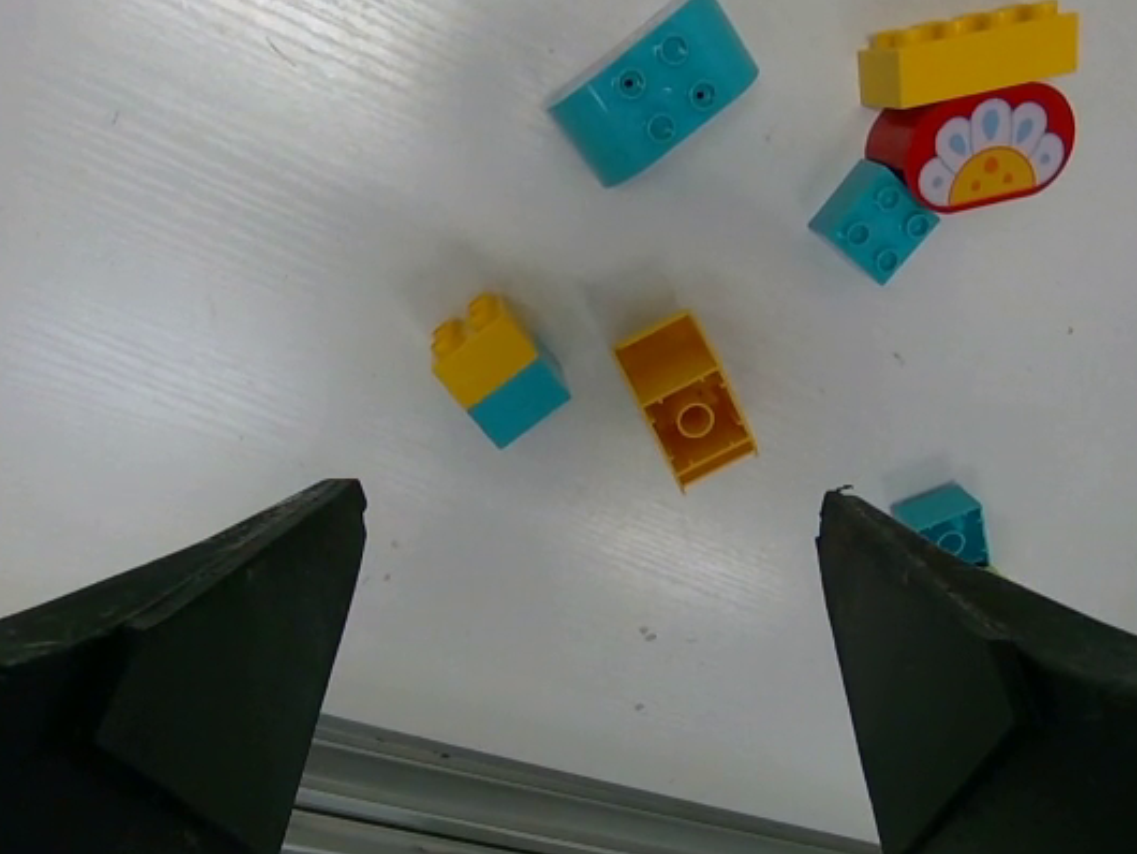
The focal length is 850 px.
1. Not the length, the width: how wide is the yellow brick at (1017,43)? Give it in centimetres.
2.6 cm
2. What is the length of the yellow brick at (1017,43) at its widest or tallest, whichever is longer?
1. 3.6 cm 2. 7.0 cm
2
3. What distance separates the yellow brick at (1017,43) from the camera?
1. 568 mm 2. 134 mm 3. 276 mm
3
